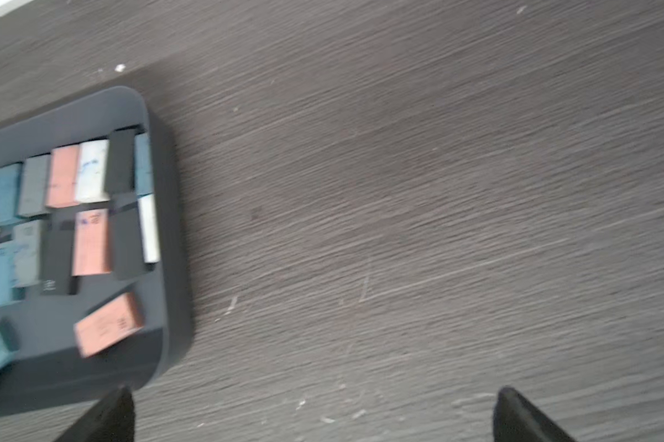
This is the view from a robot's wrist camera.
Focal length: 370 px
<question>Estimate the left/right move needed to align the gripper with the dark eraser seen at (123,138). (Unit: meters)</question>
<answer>0.156 m left</answer>
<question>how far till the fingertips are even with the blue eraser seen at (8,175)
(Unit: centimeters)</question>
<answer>21.9 cm</answer>
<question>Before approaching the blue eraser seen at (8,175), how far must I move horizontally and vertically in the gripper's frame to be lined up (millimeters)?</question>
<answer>263 mm left, 39 mm down</answer>
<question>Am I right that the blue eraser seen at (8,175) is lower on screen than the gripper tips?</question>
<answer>no</answer>
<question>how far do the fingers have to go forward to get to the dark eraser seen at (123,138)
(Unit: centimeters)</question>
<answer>21.1 cm</answer>
